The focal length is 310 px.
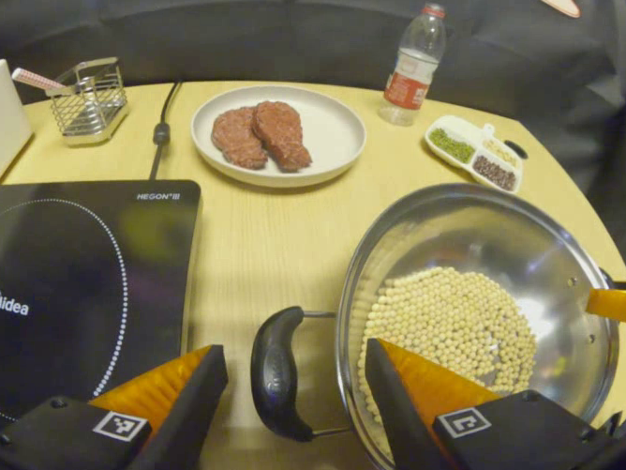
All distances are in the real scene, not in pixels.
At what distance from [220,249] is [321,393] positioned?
0.16 m

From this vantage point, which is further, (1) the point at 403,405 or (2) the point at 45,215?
(2) the point at 45,215

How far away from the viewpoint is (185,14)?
31.0 centimetres

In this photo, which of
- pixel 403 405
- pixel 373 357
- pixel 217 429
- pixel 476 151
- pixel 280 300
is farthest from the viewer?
pixel 476 151

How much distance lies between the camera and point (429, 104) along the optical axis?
0.50m

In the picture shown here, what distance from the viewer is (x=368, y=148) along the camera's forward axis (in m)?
0.37

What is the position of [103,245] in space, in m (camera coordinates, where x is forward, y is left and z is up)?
(0.173, 0.146, -0.011)

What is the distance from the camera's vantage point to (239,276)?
237 mm

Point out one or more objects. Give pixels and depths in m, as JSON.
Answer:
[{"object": "wide steel pot", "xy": [496, 251], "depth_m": 0.260}, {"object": "black induction cooktop", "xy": [55, 289], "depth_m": 0.144}]

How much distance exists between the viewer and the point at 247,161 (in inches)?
11.62

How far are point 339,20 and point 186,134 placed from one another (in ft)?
1.08

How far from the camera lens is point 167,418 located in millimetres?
77

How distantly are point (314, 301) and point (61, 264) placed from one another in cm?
19.7

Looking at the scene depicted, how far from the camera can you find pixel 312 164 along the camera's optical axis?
0.33 metres

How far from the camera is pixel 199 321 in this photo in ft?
0.68

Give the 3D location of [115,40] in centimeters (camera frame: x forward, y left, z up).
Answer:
(31.0, 31.8, 35.9)

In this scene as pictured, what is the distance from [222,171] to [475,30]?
54.9 cm

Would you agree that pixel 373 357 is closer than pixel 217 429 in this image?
Yes
